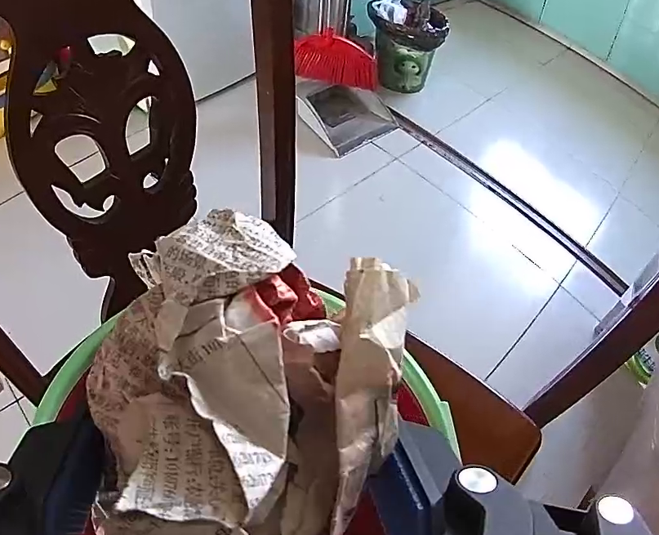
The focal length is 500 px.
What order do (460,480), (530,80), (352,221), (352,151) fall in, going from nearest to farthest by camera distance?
1. (460,480)
2. (352,221)
3. (352,151)
4. (530,80)

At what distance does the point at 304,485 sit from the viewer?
8.6 cm

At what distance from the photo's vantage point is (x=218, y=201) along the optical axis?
1.271 m

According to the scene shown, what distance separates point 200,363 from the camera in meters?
0.084

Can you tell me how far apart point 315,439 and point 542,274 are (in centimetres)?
130.6

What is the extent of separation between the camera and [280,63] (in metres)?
0.439

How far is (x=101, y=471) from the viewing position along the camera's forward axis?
0.291ft

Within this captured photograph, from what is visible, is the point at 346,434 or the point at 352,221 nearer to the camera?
the point at 346,434

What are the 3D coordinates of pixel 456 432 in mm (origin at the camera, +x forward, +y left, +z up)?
(522, -145, -179)

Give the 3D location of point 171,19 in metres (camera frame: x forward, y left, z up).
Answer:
(1.235, 0.417, 0.700)

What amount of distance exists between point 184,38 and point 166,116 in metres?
1.101

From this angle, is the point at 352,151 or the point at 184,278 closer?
the point at 184,278

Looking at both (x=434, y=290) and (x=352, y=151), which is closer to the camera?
(x=434, y=290)

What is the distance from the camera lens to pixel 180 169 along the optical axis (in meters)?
0.432

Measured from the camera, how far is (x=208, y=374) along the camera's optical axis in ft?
0.277

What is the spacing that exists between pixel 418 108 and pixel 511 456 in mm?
1356

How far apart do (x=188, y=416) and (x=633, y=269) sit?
156.6 cm

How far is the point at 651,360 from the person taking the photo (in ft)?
3.444

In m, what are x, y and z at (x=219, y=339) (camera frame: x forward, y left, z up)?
(0.086, 0.019, -0.013)

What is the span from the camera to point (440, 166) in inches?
57.69

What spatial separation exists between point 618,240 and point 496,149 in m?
0.497

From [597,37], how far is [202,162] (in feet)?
6.741

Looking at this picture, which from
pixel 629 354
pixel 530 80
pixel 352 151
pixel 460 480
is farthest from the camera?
pixel 530 80
